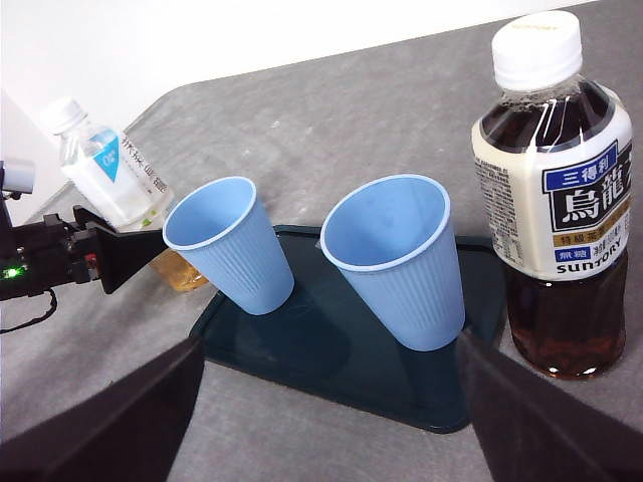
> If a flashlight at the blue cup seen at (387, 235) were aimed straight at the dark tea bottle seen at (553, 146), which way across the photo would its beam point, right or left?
Right.
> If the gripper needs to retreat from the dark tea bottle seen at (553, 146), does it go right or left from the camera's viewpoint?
Left.
